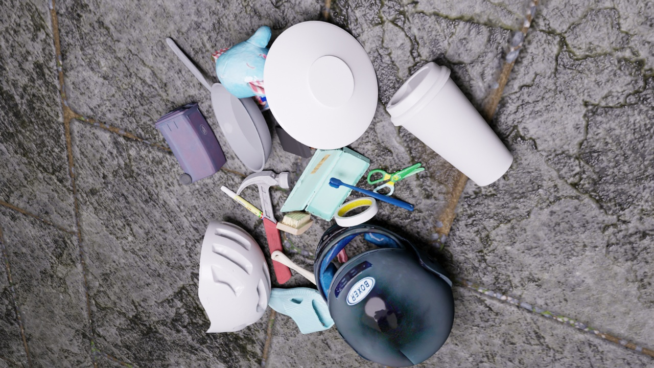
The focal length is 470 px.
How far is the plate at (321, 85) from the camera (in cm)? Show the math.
Edge pixels: (320, 21), (320, 149)
Real size parallel to the image plane ≈ 22.5 cm
Size in the image = 149 - 21 = 128 px
Distance from the camera = focal length × real size / size in the image = 470 × 22.5 / 128 = 82.6 cm
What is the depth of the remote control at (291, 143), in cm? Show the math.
Edge pixels: (275, 128), (312, 155)
Real size parallel to the image plane ≈ 9.4 cm
Size in the image = √((312 - 275)² + (155 - 128)²) = 46 px
Distance from the camera = focal length × real size / size in the image = 470 × 9.4 / 46 = 96.0 cm
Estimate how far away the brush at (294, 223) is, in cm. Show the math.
Edge pixels: (277, 223), (313, 223)
Real size parallel to the image plane ≈ 8.1 cm
Size in the image = 313 - 277 = 36 px
Distance from the camera = focal length × real size / size in the image = 470 × 8.1 / 36 = 105.8 cm
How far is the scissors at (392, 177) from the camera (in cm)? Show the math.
Edge pixels: (366, 178), (424, 169)
Real size parallel to the image plane ≈ 12.1 cm
Size in the image = √((424 - 366)² + (178 - 169)²) = 59 px
Distance from the camera = focal length × real size / size in the image = 470 × 12.1 / 59 = 96.4 cm
